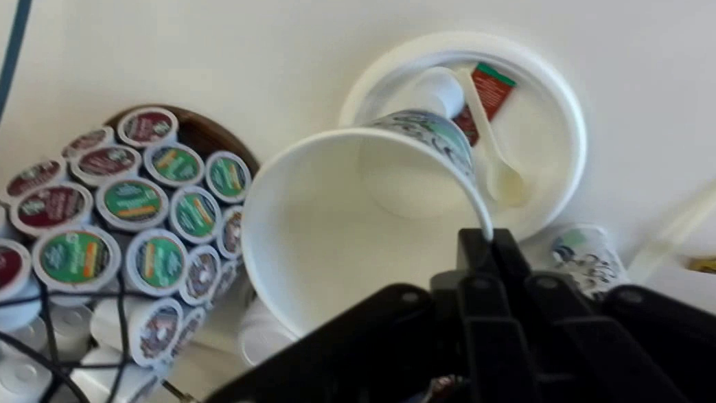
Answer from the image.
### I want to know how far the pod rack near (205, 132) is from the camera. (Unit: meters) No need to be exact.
Around 0.50m.

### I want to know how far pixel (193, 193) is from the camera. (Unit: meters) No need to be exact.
Around 0.45m.

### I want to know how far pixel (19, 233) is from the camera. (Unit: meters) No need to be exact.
Around 0.37m.

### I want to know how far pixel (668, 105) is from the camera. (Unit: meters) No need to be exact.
Around 0.41m.

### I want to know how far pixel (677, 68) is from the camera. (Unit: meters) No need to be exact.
Around 0.39m.

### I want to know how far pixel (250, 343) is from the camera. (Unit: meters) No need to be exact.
Around 0.51m.

